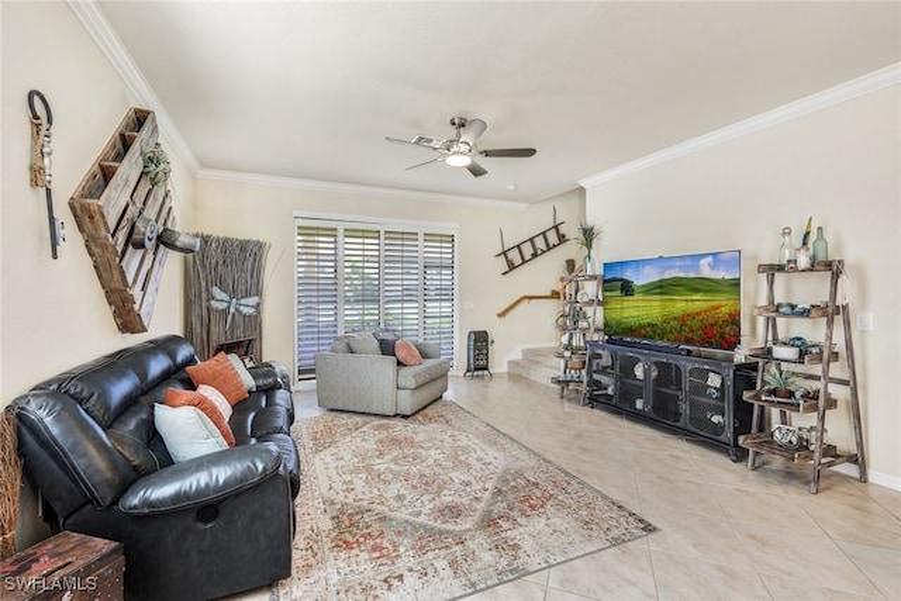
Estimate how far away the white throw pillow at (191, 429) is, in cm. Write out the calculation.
Endpoints: (154, 404), (228, 448)
Real size ≈ 40.2 cm
Size in the image = √((228 - 154)² + (448 - 404)²) = 86 px
Focal length ≈ 410 px
Depth = focal length · real size / size in the image = 410 · 40.2 / 86 = 191.7 cm
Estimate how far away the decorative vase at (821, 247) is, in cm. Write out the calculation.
Endpoints: (819, 226), (820, 263)
Real size ≈ 26.8 cm
Size in the image = √((820 - 819)² + (263 - 226)²) = 37 px
Depth = focal length · real size / size in the image = 410 · 26.8 / 37 = 297.0 cm
